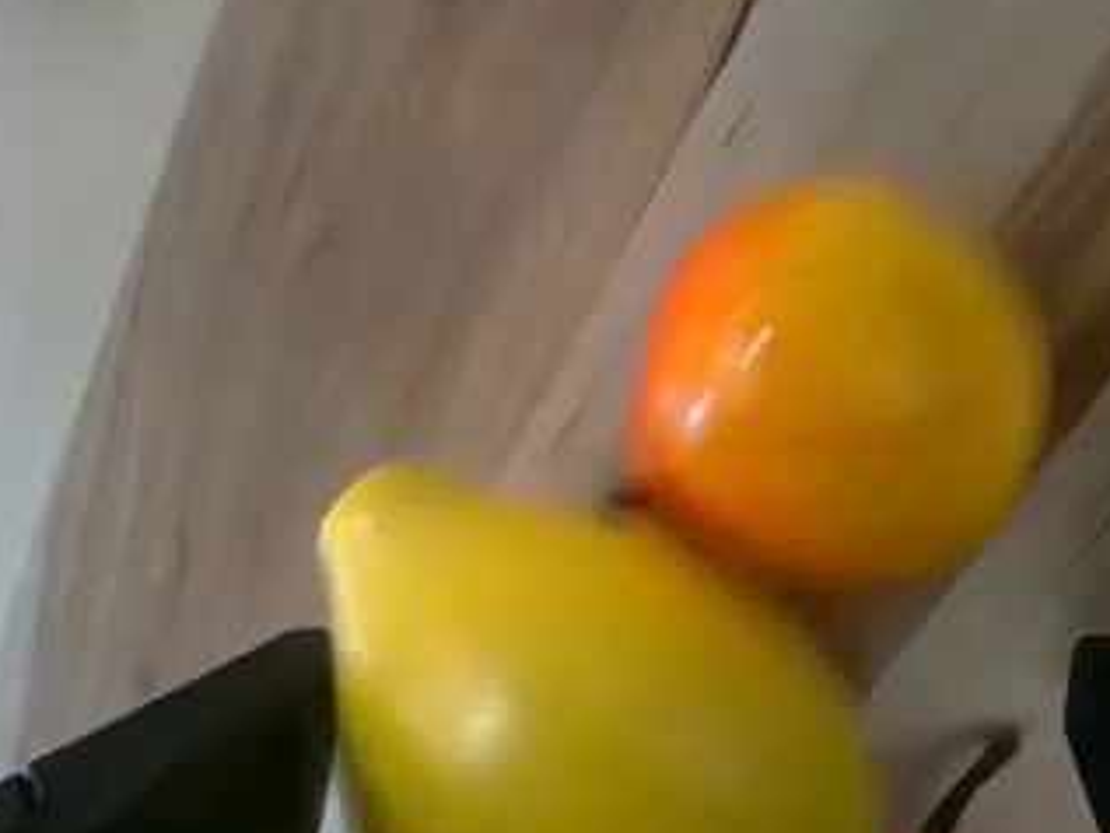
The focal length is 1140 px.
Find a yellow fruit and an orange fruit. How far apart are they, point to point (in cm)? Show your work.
Yellow fruit: pixel (593, 782), depth ≈ 8.5 cm
Orange fruit: pixel (835, 383), depth ≈ 8.4 cm
Gap across the image ≈ 3.5 cm
Depth gap = 8.5 − 8.4 = 0.1 cm
Total distance = √(gap across the image² + depth gap²) = √(3.5² + 0.1²) = 3.5 cm
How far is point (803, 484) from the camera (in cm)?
8.6
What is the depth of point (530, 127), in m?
0.106
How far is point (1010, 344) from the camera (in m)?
0.087
